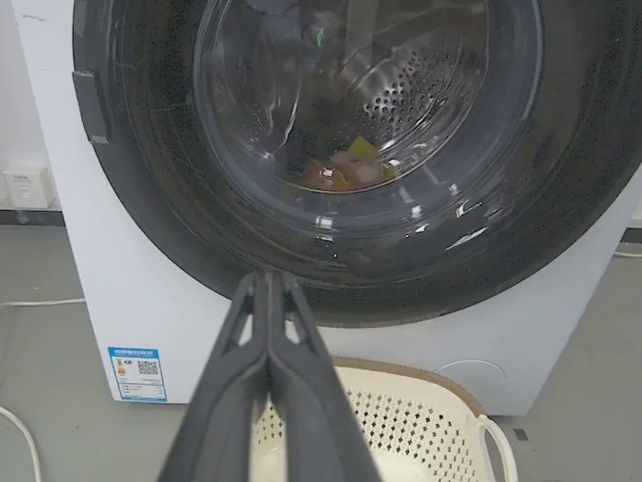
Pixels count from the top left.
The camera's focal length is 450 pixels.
From the camera, the surface at (636,290) is more distant than the surface at (593,218) by 57.4 cm.
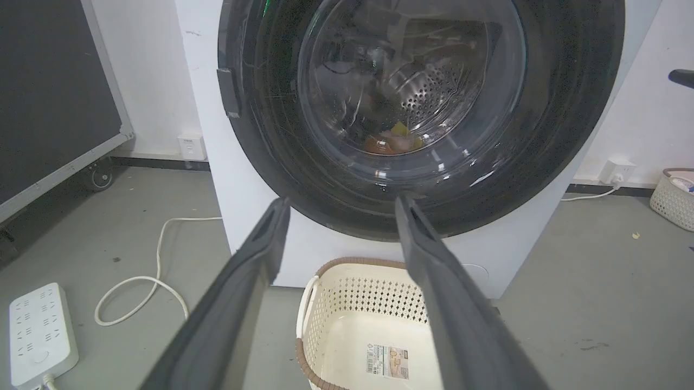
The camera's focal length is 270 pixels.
From the camera, the washing machine door near (417,108) is more distant than the surface at (541,64) by 9.1 cm.
